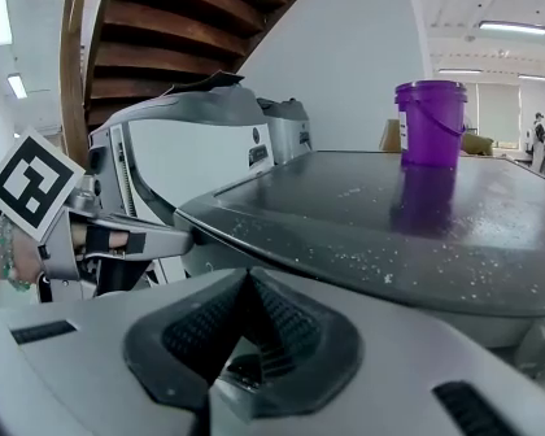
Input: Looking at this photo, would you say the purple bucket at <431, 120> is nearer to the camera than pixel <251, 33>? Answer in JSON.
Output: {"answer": true}
